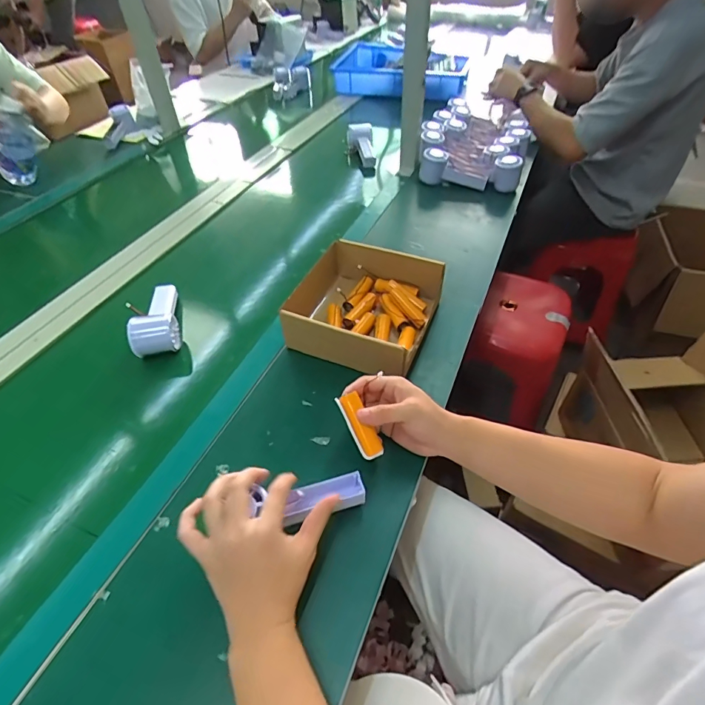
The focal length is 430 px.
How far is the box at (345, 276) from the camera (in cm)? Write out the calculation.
Edges: (291, 293), (424, 337)
Actual size ≈ 20.5 cm
Apparent size = √((424 - 291)² + (337 - 293)²) = 140 px
Depth = focal length · actual size / apparent size = 430 · 20.5 / 140 = 63.0 cm
